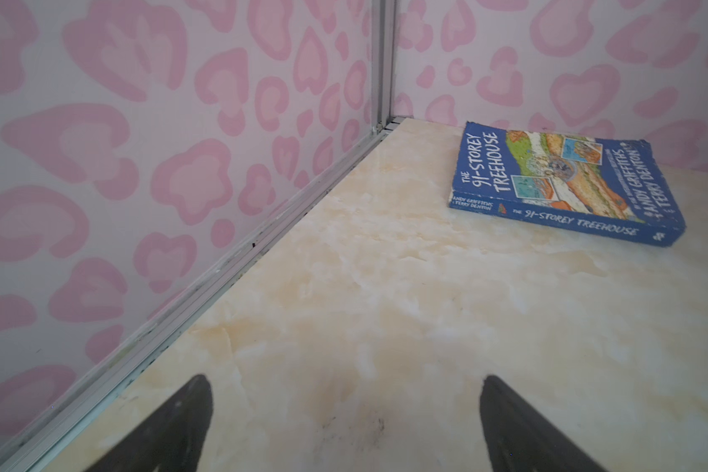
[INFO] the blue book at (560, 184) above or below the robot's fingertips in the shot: Above.
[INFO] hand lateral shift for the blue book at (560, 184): 234 millimetres right.
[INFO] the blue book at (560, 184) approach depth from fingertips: 221 millimetres.
